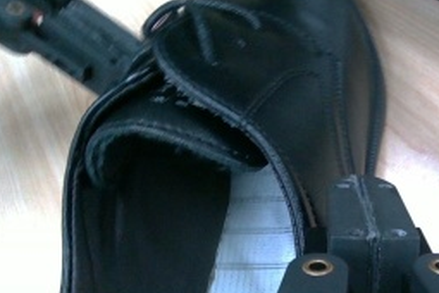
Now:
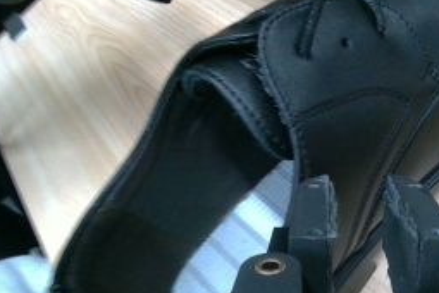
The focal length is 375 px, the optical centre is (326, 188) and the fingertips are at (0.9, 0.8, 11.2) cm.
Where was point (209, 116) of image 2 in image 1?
[130, 193]
